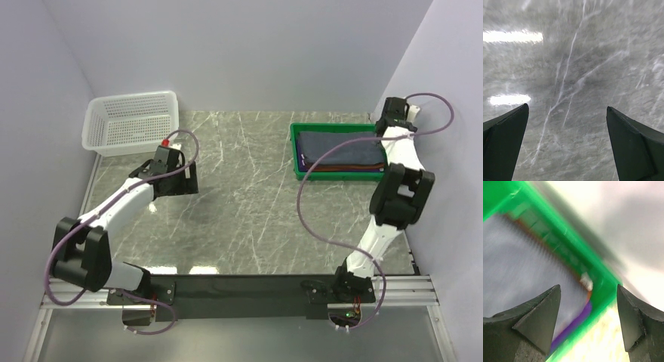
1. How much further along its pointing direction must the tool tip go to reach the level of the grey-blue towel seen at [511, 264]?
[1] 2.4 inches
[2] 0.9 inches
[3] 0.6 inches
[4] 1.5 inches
4
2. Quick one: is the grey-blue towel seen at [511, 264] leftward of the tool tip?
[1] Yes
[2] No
1
